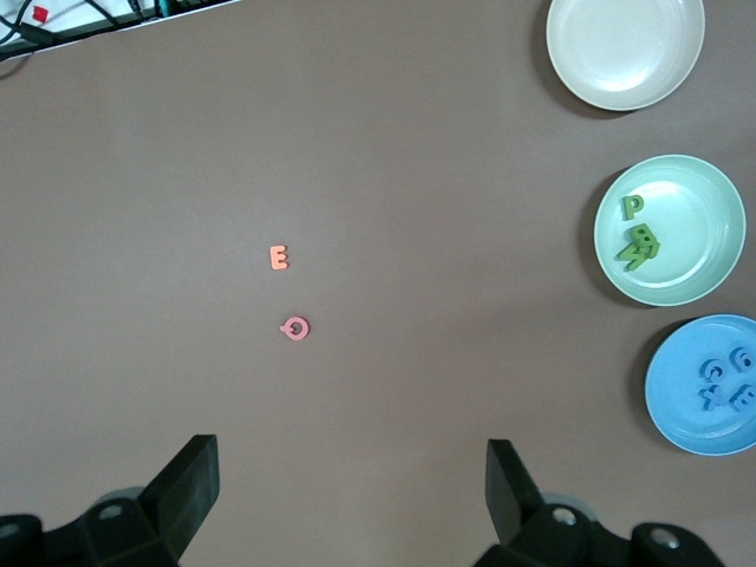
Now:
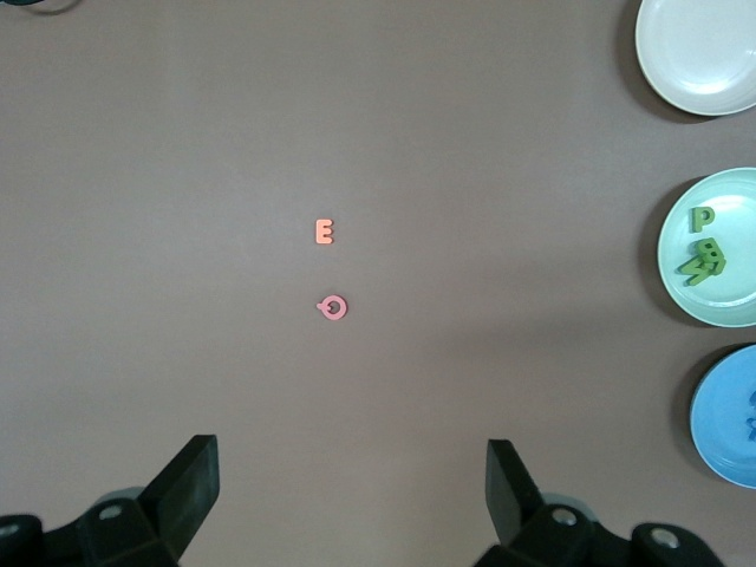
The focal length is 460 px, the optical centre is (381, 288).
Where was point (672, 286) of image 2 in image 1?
[613, 273]
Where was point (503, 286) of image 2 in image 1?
[455, 290]
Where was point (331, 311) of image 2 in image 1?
[294, 332]
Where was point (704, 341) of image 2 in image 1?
[650, 321]
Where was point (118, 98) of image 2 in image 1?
[69, 152]
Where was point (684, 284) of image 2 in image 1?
[624, 269]
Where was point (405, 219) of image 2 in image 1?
[354, 237]
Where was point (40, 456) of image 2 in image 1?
[30, 503]
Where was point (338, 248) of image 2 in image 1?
[294, 271]
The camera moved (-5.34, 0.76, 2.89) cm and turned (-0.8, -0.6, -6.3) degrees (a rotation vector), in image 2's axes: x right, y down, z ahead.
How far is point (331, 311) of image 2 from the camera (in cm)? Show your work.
In image 1: (294, 332)
Lens distortion: small
Without the rotation = (294, 332) rotated by (0.8, 0.6, 6.3) degrees = (295, 316)
Disparity in x = 295 - 331 = -36 px
Pixels from centre = 295 - 381 = -86 px
Depth = (focal length × move right - pixels from centre × move ahead) / disparity = (460 × (-5.34) - (-86) × 2.89) / (-36) = (-2456.4 - (-248.54)) / (-36) = -2207.86 / (-36) = 61.3 cm
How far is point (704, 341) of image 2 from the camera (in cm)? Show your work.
In image 1: (650, 321)
Lens distortion: small
Without the rotation = (650, 321) rotated by (0.8, 0.6, 6.3) degrees = (651, 344)
Disparity in x = 651 - 704 = -53 px
Pixels from centre = 651 - 381 = 270 px
Depth = (focal length × move right - pixels from centre × move ahead) / disparity = (460 × (-5.34) - 270 × 2.89) / (-53) = (-2456.4 - 780.3) / (-53) = -3236.7 / (-53) = 61.1 cm
